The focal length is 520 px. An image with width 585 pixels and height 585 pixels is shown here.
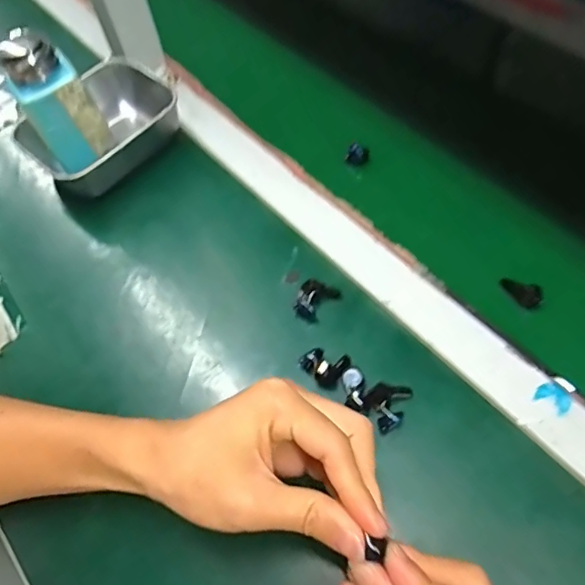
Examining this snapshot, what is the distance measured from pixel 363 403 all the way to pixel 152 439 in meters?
0.14

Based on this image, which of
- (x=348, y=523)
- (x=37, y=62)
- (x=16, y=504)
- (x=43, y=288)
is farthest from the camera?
(x=43, y=288)

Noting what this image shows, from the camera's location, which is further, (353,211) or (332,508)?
(353,211)

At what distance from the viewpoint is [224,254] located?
43.6cm

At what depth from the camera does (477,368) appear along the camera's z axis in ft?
1.20

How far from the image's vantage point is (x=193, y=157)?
0.48 m

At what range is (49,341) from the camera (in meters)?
0.41

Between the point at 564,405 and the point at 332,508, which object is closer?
the point at 332,508

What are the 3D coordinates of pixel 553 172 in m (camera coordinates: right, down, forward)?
(0.322, -0.148, 0.643)

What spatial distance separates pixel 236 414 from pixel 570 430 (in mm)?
223

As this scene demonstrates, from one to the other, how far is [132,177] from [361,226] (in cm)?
21.7

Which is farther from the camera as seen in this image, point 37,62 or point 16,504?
point 37,62

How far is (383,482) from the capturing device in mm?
335

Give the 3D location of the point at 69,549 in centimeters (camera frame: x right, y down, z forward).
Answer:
(-14.6, 16.8, 34.0)

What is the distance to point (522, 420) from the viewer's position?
1.132ft

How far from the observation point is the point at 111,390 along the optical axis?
0.39 metres

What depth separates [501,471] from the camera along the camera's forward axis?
33.1 cm

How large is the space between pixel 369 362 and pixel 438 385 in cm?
5.0

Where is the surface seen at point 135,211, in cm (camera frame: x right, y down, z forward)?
(-14.2, -7.3, 47.0)

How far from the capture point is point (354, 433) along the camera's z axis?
0.897 ft

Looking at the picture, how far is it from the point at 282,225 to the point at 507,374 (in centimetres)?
21.0

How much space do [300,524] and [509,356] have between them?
20.0 centimetres

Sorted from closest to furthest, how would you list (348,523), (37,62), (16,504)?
(348,523)
(16,504)
(37,62)
